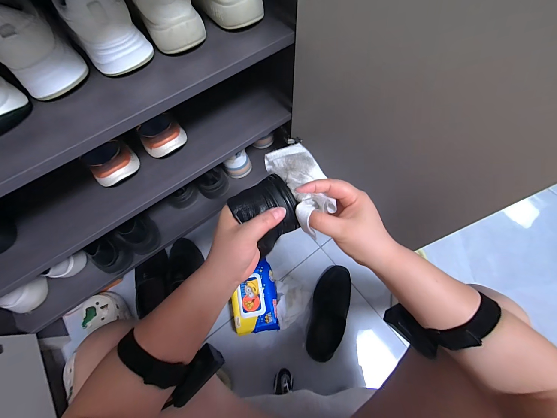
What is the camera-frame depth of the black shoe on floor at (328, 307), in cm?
70.4
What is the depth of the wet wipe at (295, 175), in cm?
30.4
